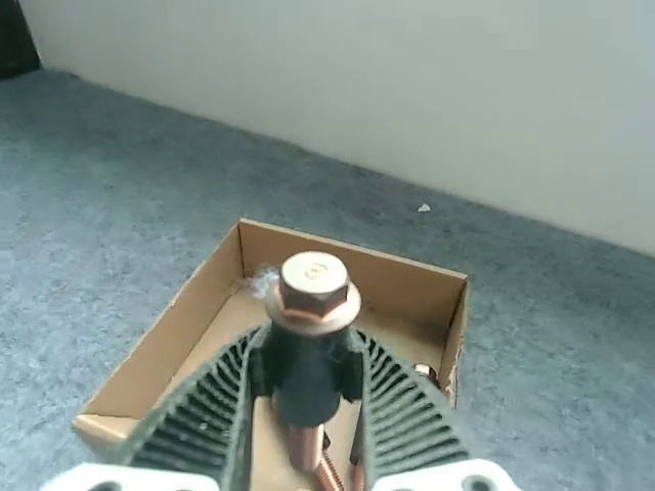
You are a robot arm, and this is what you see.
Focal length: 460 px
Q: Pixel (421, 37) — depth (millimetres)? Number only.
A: 346
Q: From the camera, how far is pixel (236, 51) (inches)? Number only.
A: 17.2
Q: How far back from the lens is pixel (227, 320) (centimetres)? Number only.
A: 30.0
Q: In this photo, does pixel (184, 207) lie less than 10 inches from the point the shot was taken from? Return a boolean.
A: False
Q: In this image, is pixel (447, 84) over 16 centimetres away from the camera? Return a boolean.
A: True
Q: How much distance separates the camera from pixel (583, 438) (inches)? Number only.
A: 9.9
